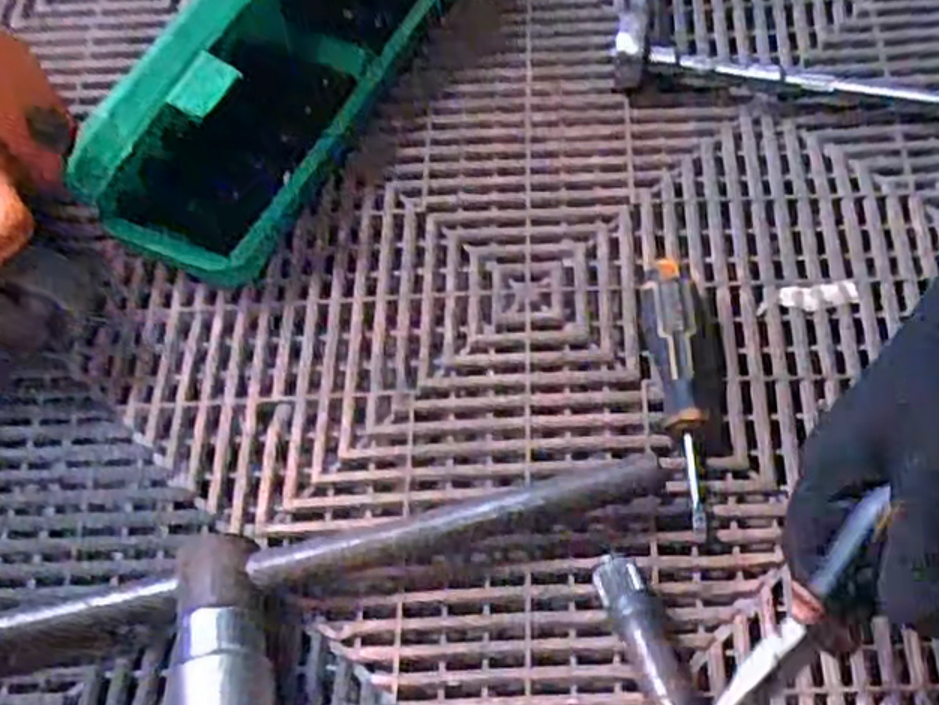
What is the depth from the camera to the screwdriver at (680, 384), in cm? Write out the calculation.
Edge pixels: (665, 258), (696, 540)
True size across the line of sight ≈ 14.5 cm
Size in pixels = sqrt((696 - 665)^2 + (540 - 258)^2) = 284 px
Focal length ≈ 980 px
Depth = focal length * true size / size in pixels = 980 * 14.5 / 284 = 50.0 cm
